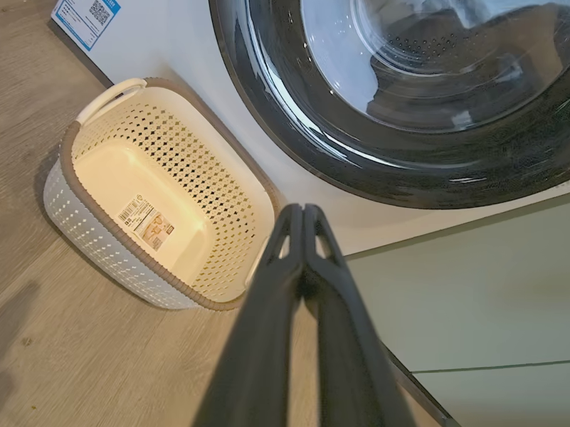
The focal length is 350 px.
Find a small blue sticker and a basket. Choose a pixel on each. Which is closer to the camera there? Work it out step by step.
Small blue sticker: pixel (87, 7), depth ≈ 47.9 cm
Basket: pixel (160, 204), depth ≈ 55.2 cm
Depths: 47.9 < 55.2
Answer: small blue sticker
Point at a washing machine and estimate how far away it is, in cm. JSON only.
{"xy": [451, 67], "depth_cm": 39.1}
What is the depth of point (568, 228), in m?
0.454
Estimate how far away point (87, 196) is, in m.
0.337
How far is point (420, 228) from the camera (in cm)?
53.0
